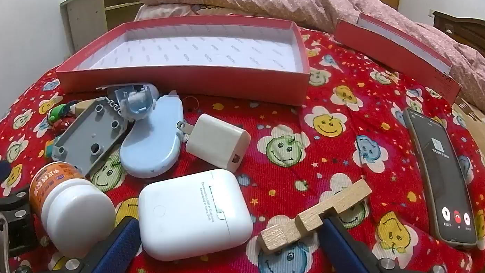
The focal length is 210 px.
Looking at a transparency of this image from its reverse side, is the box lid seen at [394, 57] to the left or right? Left.
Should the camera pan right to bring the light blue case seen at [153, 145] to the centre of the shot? No.
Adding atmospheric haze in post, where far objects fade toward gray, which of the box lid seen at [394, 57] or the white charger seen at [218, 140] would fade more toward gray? The box lid.
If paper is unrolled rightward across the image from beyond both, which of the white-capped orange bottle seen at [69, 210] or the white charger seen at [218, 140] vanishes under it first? The white-capped orange bottle.
